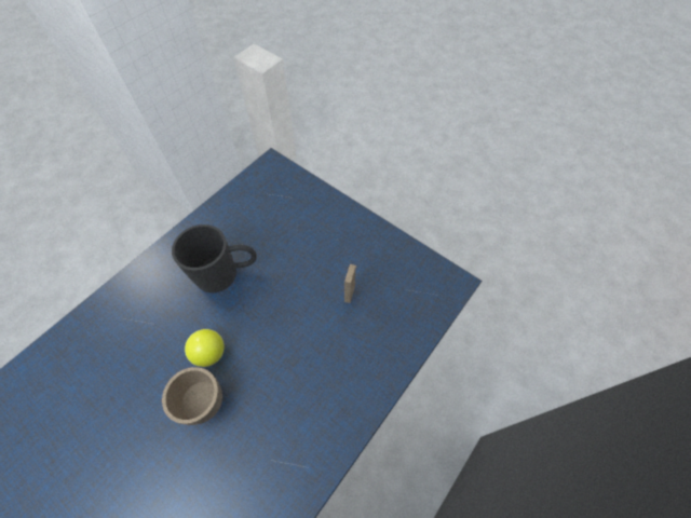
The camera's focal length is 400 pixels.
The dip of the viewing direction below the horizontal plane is 60°.
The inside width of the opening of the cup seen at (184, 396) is 0.07 m.
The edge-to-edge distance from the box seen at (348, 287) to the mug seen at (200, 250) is 0.16 m.
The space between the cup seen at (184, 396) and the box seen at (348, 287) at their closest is 0.23 m.
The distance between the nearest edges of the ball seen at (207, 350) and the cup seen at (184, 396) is 0.01 m.
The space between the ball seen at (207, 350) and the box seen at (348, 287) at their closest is 0.21 m.
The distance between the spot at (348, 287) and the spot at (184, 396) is 0.30 m.
